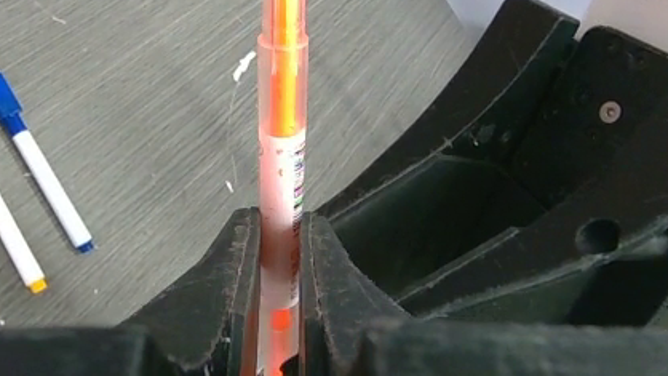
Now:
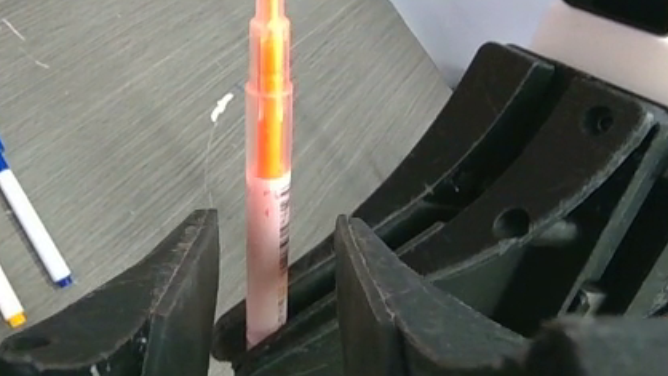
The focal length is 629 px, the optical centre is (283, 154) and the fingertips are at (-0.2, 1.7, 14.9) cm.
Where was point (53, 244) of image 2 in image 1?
[73, 207]
